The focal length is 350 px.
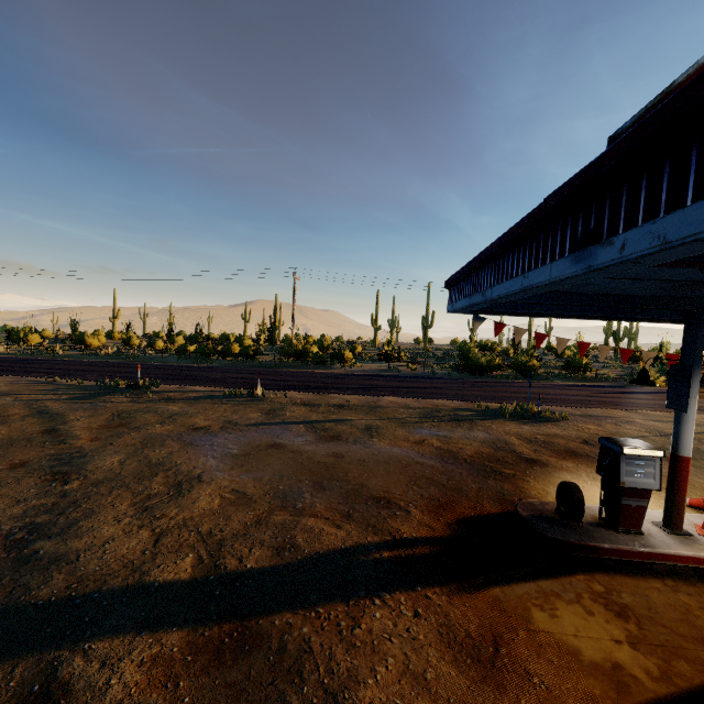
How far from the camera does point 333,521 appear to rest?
6355 mm

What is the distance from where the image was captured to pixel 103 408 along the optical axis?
44.7 feet

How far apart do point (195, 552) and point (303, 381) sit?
16.0 metres

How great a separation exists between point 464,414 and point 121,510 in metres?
12.0

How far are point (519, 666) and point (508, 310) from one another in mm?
6724

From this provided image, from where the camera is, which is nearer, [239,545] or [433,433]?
[239,545]

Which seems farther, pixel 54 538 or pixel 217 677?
pixel 54 538

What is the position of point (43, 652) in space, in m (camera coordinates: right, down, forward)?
(-3.19, 3.11, 3.64)

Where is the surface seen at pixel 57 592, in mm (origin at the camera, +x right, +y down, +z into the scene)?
(-3713, 3033, 4441)

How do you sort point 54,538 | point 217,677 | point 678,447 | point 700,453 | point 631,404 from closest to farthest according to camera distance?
1. point 217,677
2. point 54,538
3. point 678,447
4. point 700,453
5. point 631,404

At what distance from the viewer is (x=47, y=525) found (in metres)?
5.89

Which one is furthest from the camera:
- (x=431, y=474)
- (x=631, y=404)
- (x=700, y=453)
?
(x=631, y=404)

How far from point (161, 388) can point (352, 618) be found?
16.4m

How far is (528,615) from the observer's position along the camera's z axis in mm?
4465

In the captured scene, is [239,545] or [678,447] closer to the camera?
[239,545]

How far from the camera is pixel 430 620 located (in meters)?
4.29

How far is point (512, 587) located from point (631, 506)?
2.90 metres

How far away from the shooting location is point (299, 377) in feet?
74.0

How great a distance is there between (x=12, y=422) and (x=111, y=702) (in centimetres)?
1221

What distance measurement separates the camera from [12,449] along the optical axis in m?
9.29

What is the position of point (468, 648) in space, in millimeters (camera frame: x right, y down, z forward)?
(1305, 3334, 3959)

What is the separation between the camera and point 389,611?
14.4 ft

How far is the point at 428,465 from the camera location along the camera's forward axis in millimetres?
9188
